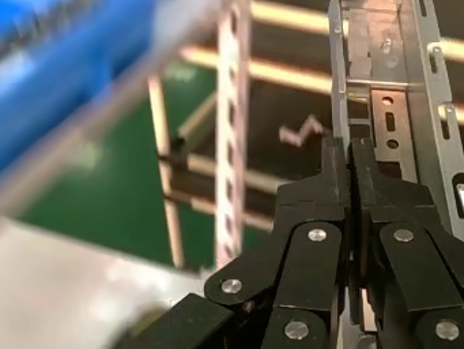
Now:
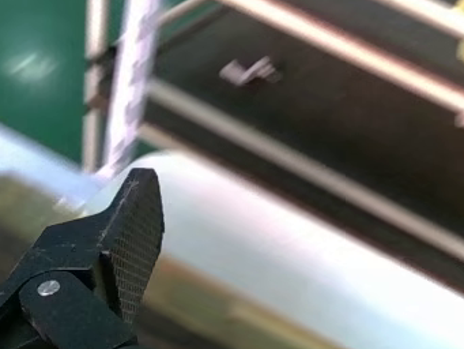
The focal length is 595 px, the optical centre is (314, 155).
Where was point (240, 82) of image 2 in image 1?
[299, 143]
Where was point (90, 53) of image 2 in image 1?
[161, 150]
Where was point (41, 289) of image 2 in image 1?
on the gripper
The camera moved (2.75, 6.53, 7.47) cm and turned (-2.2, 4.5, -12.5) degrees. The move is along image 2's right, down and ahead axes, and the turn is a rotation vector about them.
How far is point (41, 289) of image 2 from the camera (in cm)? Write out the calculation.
In image 1: it moves with the camera, so can't triangulate
Depth ≈ 10.4 cm
